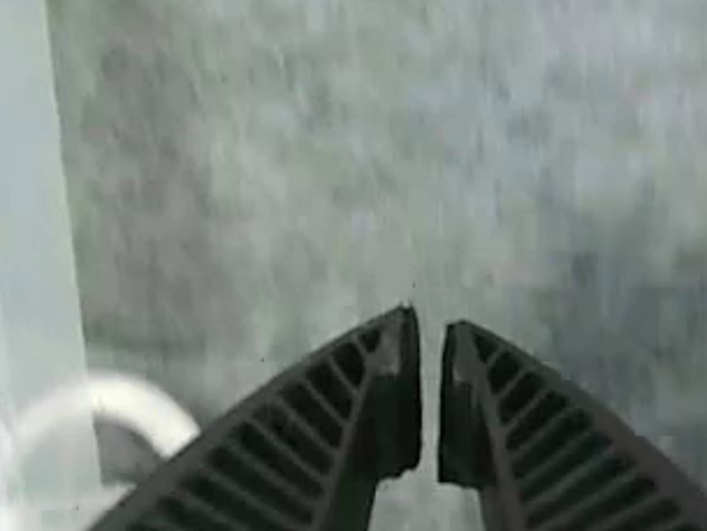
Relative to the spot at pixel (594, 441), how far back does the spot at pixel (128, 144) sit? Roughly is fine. Around 0.06 m.
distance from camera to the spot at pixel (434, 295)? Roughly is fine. Around 0.15 m.
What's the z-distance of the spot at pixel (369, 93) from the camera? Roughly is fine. Around 0.16 m.
